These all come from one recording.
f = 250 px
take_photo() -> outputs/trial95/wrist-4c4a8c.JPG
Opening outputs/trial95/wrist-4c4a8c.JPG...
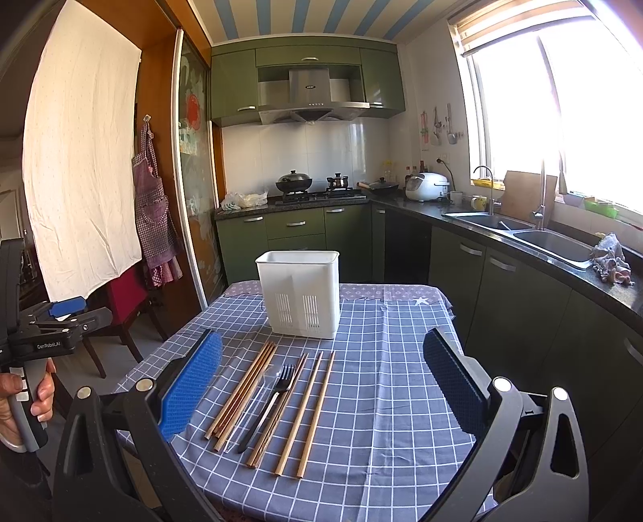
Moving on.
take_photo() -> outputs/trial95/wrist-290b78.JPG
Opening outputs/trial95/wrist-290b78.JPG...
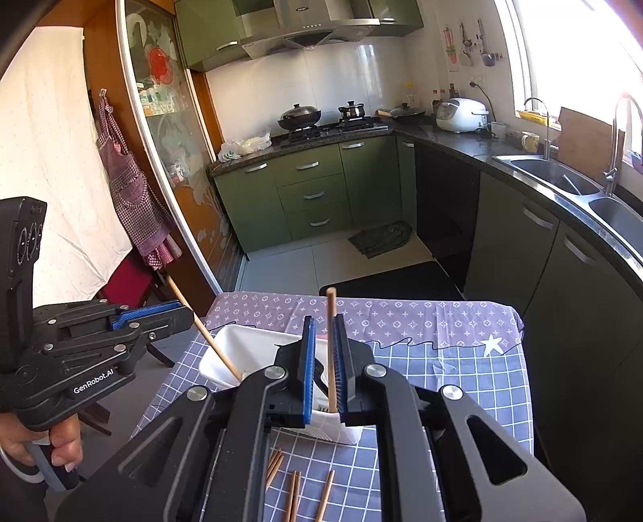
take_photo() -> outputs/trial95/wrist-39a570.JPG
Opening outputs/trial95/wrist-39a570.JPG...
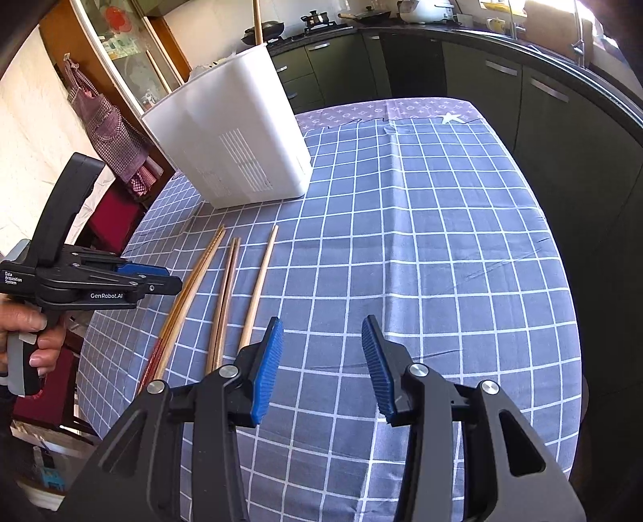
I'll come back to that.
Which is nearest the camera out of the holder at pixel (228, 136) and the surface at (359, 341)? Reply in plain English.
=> The surface at (359, 341) is the nearer one.
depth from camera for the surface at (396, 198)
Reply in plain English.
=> Estimated at 21.0 cm.
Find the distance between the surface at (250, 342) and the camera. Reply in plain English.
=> Depth: 17.8 cm.
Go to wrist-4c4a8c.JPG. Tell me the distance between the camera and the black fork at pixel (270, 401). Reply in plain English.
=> Its depth is about 31.5 cm.
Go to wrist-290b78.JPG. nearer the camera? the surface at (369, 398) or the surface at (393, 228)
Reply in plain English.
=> The surface at (369, 398).
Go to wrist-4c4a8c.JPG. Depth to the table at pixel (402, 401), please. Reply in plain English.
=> Maybe 29.9 cm.
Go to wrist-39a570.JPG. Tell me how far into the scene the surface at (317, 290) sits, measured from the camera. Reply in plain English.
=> Roughly 18.6 cm from the viewpoint.
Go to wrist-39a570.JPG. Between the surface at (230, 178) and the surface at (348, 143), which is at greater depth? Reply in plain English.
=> The farther one is the surface at (348, 143).
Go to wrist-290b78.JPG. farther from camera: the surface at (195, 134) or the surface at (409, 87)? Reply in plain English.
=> The surface at (409, 87) sits farther back.
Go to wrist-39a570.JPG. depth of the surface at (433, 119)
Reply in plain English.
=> 27.5 cm.
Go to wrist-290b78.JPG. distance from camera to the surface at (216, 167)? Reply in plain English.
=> Close to 152.5 cm.
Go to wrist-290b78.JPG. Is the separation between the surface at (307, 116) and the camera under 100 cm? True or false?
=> false
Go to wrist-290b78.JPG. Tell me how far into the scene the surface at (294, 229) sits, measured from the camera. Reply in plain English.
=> It's about 184.1 cm away.
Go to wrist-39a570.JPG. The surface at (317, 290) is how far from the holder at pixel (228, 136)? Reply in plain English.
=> Close to 15.7 cm.
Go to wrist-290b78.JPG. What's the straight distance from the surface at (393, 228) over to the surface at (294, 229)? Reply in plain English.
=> Best guess: 76.7 cm.
